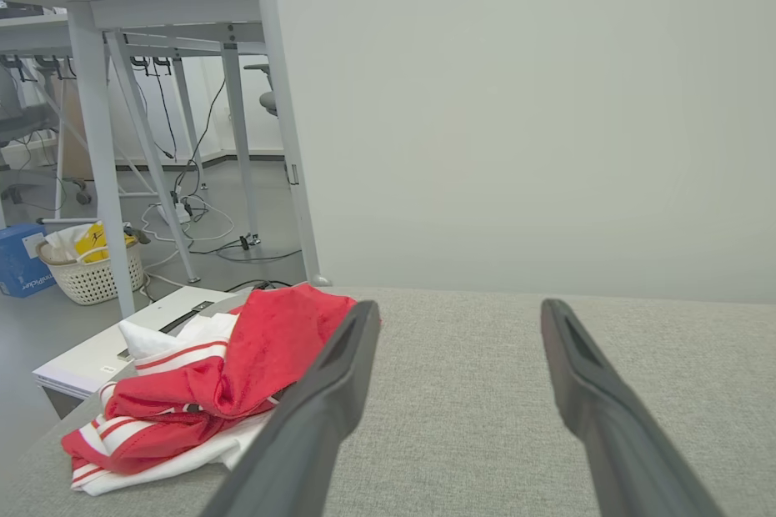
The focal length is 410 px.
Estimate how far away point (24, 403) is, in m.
0.84
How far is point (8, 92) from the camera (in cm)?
168.3
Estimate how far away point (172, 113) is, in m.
2.33
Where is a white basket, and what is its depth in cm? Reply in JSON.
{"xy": [82, 278], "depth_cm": 115.2}
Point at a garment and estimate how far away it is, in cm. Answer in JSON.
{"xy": [216, 372], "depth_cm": 25.4}
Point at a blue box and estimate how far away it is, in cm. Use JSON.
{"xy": [20, 272], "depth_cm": 121.4}
